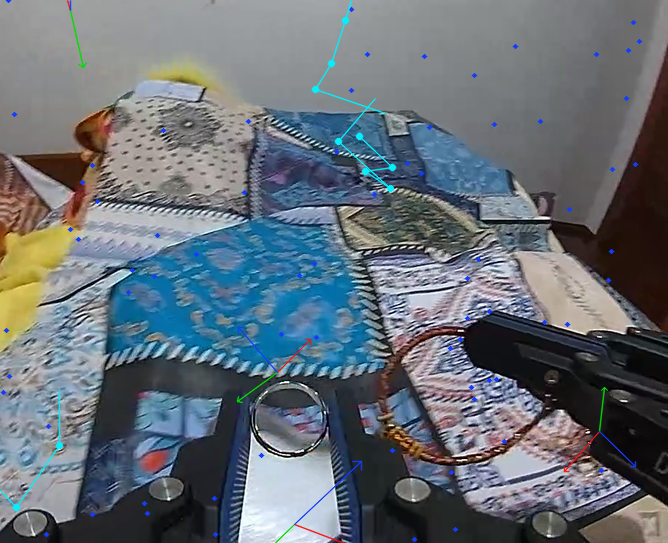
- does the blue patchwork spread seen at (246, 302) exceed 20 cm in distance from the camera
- Yes.
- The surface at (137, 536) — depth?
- 6.1 cm.
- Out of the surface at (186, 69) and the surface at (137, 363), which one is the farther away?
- The surface at (186, 69).
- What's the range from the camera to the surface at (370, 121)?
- 94.4 cm.
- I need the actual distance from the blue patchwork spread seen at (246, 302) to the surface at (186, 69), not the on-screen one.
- 127.3 cm.
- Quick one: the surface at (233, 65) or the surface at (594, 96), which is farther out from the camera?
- The surface at (594, 96).
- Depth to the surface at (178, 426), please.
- 25.7 cm.
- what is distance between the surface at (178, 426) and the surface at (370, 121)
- 82.6 cm.
